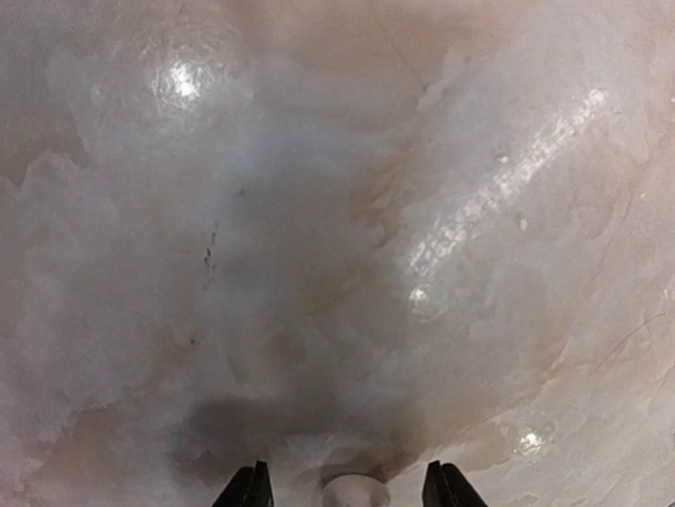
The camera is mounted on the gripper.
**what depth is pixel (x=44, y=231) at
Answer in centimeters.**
7.7 cm

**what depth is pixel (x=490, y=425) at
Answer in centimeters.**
10.3 cm

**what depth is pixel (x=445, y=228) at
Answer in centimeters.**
8.5 cm

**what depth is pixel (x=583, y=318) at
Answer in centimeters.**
9.6 cm

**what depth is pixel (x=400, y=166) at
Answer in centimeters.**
8.0 cm

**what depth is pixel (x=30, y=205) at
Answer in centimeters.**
7.5 cm

